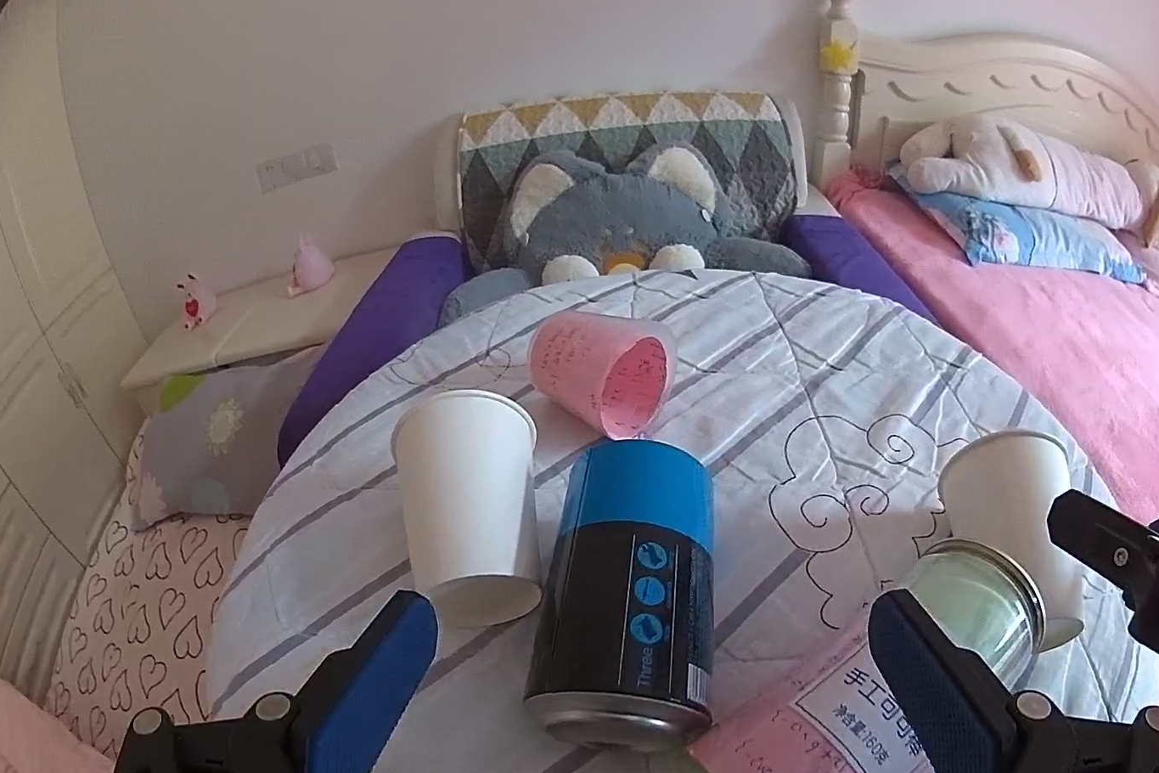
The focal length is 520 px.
**Can you estimate how wide the pink cup actually is?
a) 0.083 m
b) 0.175 m
c) 0.255 m
d) 0.121 m**
a

**I need the width of the blue-and-black can.
a) 0.059 m
b) 0.030 m
c) 0.118 m
d) 0.235 m**
a

**At what distance from the camera does the pink-labelled jar appear?
a) 0.119 m
b) 0.209 m**
a

**How far into the scene is the blue-and-black can, counting from the camera?
a) 0.342 m
b) 0.716 m
c) 0.163 m**
c

